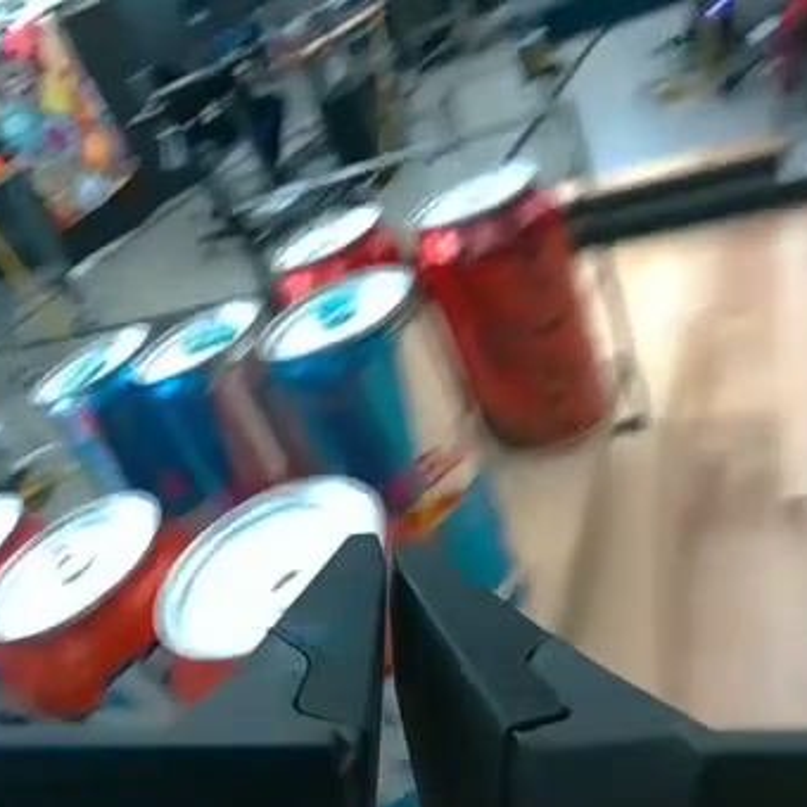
Test: the red can at pixel x=494, y=240 width greater than 0.07 m? Write 1 for yes and 0 for no.
Answer:
0
Check the length of the red can at pixel x=494, y=240. Use a full sentence.
Answer:
The length of the red can at pixel x=494, y=240 is about 0.124 m.
How do the blue-tabbed can at pixel x=364, y=378 and the orange-red can at pixel x=264, y=549 compare, which is closer to the camera? Use a full sentence.
Answer:
Looking at the blue-tabbed can at pixel x=364, y=378 and the orange-red can at pixel x=264, y=549, the camera sits closer to the orange-red can.
Please give distance of the orange-red can at pixel x=264, y=549 from the red can at pixel x=494, y=240. Use a full sentence.
Answer:
The distance from the orange-red can at pixel x=264, y=549 to the red can at pixel x=494, y=240 is 0.190 m.
